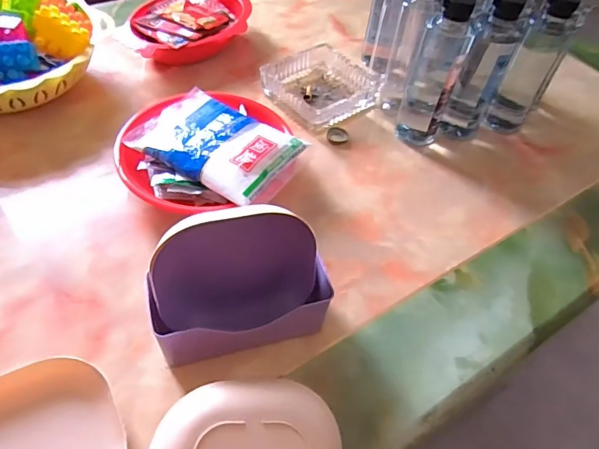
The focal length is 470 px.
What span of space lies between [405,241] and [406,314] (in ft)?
0.293

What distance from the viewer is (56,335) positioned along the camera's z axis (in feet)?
1.318

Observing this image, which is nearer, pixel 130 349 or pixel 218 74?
pixel 130 349

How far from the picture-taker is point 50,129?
56.5 cm

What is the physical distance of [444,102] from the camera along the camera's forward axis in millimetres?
555

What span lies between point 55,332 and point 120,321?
0.053 m

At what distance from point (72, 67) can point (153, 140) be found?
5.82 inches

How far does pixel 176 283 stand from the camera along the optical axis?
368mm

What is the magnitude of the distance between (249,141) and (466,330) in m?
0.283

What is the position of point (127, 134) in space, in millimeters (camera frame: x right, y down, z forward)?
(-187, -97, 508)

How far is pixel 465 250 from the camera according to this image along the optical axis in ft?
1.646

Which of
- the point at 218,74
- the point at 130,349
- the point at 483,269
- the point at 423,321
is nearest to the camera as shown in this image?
the point at 130,349

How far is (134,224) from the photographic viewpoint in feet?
1.574

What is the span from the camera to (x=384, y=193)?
550mm

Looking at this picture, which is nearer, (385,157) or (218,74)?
(385,157)

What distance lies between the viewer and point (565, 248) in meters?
0.518

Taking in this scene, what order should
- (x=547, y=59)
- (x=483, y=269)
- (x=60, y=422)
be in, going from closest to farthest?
1. (x=60, y=422)
2. (x=483, y=269)
3. (x=547, y=59)

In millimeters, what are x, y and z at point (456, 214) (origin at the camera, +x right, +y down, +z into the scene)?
(178, -12, 538)

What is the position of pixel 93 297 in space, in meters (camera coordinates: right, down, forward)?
(-0.189, 0.067, 0.428)

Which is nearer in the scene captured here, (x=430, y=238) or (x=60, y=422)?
(x=60, y=422)

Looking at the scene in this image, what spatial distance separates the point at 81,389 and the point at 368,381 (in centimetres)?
23.5

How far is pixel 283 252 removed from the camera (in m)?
0.402

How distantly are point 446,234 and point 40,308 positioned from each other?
0.408 meters
